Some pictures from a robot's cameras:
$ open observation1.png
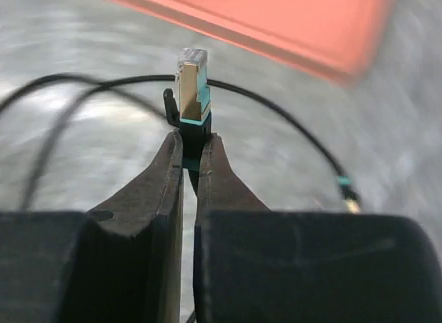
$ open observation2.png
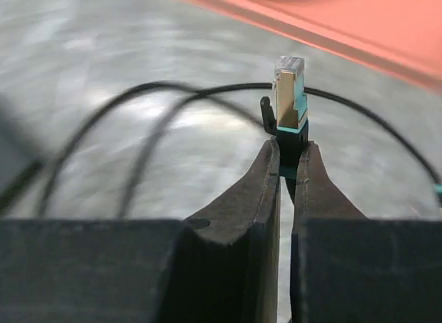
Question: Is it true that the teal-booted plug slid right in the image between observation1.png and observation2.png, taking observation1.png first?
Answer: yes

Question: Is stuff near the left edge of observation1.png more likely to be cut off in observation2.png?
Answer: no

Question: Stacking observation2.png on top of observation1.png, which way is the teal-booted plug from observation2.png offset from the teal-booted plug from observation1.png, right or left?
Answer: right

